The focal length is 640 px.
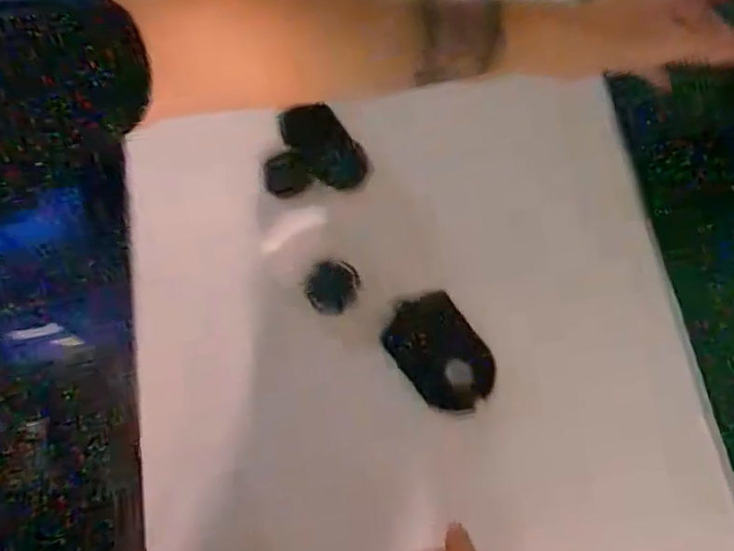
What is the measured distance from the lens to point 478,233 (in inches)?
21.01

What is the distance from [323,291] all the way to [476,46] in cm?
19.0

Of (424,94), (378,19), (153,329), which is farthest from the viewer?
(424,94)

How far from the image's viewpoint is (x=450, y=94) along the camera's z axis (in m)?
0.502

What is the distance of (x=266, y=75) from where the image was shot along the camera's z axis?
38.9cm

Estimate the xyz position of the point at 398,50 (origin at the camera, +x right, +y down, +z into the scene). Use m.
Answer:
(0.019, -0.137, 0.391)

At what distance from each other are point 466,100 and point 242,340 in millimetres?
252

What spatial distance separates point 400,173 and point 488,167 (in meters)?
0.072

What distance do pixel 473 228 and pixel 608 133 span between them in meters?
0.131

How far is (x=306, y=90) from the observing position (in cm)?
40.0

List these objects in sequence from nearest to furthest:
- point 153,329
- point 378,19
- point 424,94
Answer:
1. point 378,19
2. point 153,329
3. point 424,94

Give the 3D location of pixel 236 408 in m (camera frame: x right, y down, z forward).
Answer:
(-0.094, 0.095, 0.467)

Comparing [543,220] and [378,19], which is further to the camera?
[543,220]

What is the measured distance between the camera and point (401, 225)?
21.04 inches

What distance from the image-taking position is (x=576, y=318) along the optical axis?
52.0 cm

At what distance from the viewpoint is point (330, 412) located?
47.3cm

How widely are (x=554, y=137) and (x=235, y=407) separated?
1.058 ft

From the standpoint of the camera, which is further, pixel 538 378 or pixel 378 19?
pixel 538 378

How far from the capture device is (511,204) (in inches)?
20.78

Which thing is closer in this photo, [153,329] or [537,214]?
[153,329]

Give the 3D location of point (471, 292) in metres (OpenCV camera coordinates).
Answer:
(0.088, 0.014, 0.536)

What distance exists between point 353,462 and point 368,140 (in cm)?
25.1

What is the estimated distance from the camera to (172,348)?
0.453m
